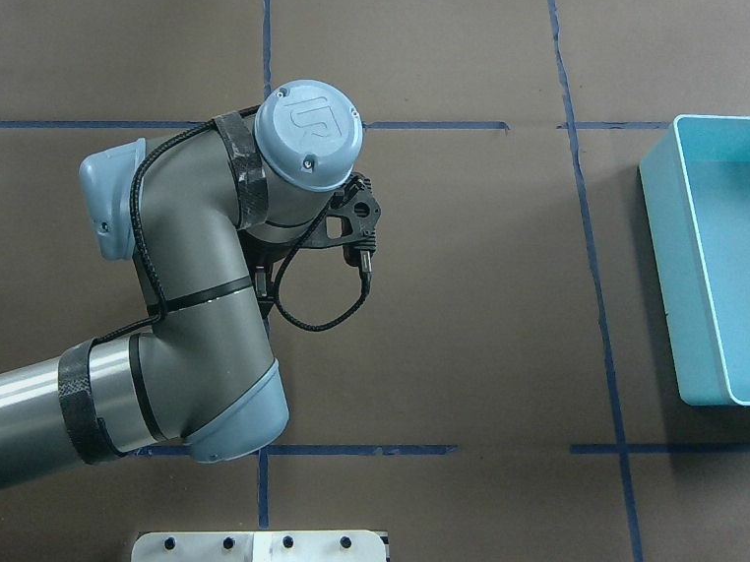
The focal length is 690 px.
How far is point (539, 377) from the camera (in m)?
0.789
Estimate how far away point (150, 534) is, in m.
0.716
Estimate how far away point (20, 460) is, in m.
0.443
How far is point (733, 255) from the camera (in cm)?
83.4
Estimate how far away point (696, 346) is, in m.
0.746
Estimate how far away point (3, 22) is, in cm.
94.5
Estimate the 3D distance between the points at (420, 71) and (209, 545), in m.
0.633
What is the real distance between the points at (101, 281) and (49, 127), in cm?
22.2
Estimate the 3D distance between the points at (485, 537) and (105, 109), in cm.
67.7
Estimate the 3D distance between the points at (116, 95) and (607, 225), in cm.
64.9
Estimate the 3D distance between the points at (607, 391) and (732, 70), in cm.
48.5
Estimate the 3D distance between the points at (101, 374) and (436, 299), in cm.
47.8
